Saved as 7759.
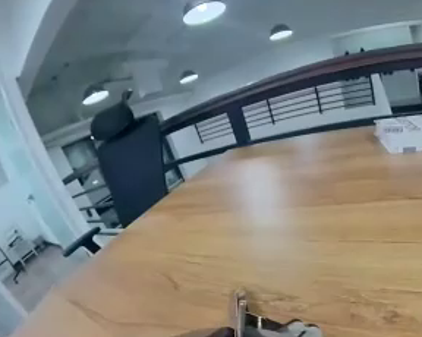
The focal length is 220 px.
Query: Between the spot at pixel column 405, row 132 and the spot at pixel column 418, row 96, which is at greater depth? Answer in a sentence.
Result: Comparing how far the spot at pixel column 405, row 132 and the spot at pixel column 418, row 96 are from the camera, the farther is the spot at pixel column 418, row 96.
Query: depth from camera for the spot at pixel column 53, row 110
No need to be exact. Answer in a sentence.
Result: The distance from the camera to the spot at pixel column 53, row 110 is 520 centimeters.
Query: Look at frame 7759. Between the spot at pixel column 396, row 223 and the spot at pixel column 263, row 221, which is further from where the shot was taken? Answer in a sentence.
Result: Seen from the camera, of the spot at pixel column 263, row 221 and the spot at pixel column 396, row 223 the further one is the spot at pixel column 263, row 221.
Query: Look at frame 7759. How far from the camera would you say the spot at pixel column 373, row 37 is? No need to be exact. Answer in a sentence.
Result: The depth of the spot at pixel column 373, row 37 is 578 centimeters.
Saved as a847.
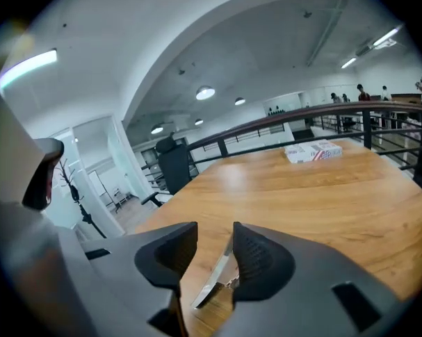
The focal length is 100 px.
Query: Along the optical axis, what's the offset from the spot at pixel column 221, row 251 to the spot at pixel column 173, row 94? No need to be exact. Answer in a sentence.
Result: The distance from the camera to the spot at pixel column 173, row 94 exceeds that to the spot at pixel column 221, row 251 by 402 centimeters.
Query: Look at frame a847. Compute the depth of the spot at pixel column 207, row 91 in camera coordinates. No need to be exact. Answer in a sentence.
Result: The depth at the spot at pixel column 207, row 91 is 266 centimeters.
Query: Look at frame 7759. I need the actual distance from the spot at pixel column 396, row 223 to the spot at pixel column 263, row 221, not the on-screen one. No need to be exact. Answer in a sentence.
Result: The distance of the spot at pixel column 396, row 223 from the spot at pixel column 263, row 221 is about 18 centimeters.
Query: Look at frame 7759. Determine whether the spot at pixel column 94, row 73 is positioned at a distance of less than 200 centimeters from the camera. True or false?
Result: False
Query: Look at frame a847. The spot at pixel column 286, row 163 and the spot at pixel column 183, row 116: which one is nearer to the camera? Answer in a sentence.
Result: Out of the spot at pixel column 286, row 163 and the spot at pixel column 183, row 116, closest to the camera is the spot at pixel column 286, row 163.
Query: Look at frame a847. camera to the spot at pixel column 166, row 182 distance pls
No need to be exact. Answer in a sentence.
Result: The spot at pixel column 166, row 182 has a depth from the camera of 130 centimeters.
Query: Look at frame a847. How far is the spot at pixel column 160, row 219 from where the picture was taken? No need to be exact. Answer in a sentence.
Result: Seen from the camera, the spot at pixel column 160, row 219 lies at a depth of 37 centimeters.
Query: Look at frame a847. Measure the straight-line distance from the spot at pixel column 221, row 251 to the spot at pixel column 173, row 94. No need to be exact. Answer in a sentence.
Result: The straight-line distance between the spot at pixel column 221, row 251 and the spot at pixel column 173, row 94 is 571 centimeters.
